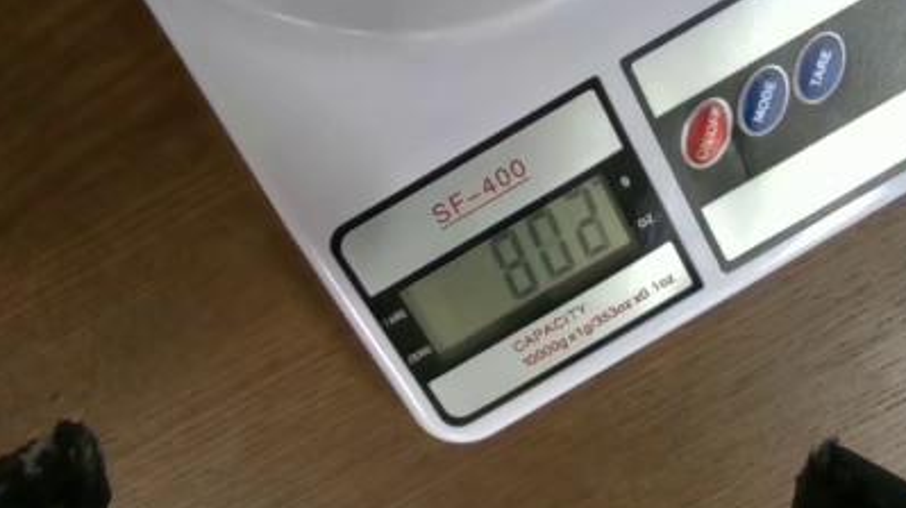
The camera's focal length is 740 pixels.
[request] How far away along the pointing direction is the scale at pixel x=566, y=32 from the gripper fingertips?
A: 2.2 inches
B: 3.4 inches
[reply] B
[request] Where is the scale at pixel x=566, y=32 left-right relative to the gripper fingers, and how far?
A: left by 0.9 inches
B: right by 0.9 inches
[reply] B
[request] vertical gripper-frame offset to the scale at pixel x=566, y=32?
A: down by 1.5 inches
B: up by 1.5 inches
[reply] B
